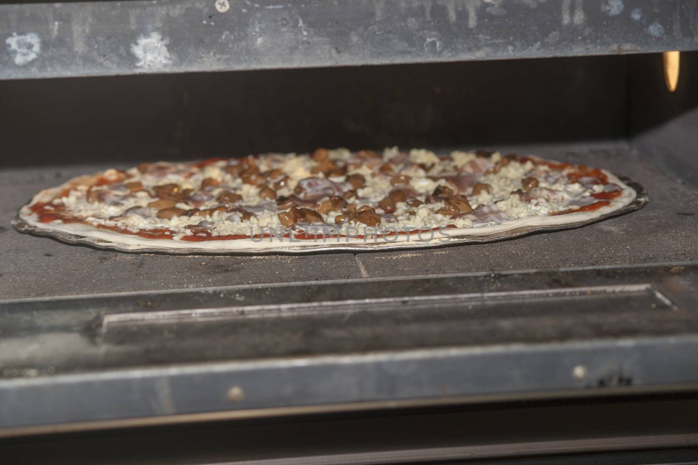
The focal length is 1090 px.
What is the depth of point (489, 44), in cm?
51.4
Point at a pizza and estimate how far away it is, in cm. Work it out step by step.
Pixel: (324, 202)
Edges: (18, 215), (634, 189)
Size in pixels = sqrt((634 - 18)**2 + (215 - 189)**2) = 617 px
Real size ~ 35.0 cm
Distance = focal length * real size / size in pixels = 1090 * 35.0 / 617 = 61.8 cm
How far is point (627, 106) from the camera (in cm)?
74.9
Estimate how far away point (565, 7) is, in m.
0.513
